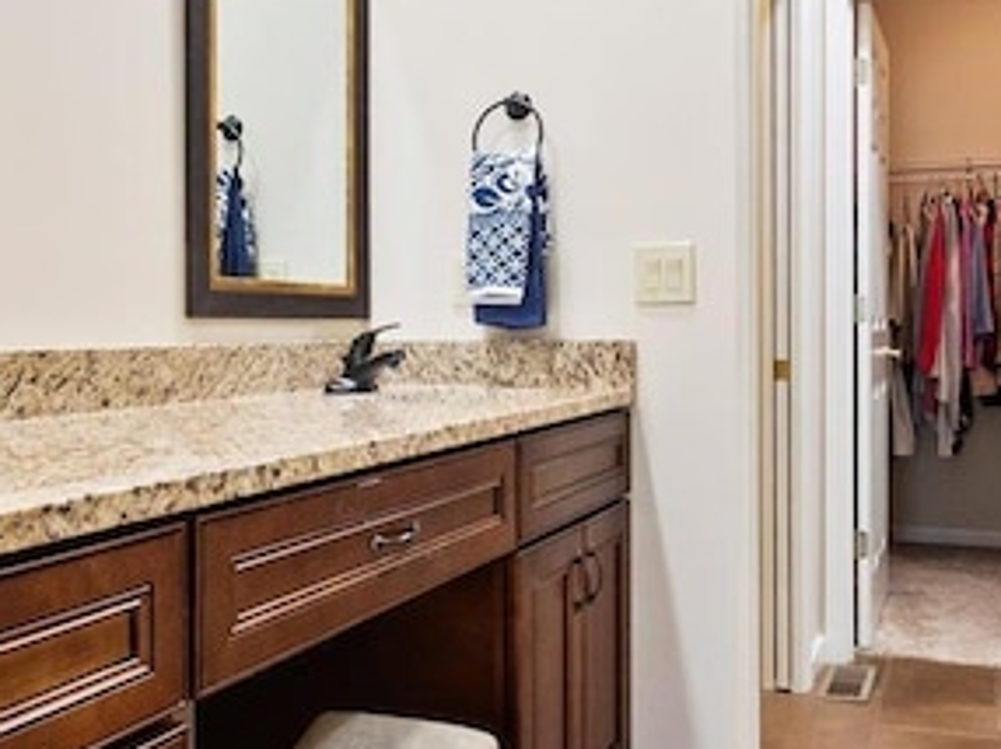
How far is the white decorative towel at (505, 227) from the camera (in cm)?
218.6
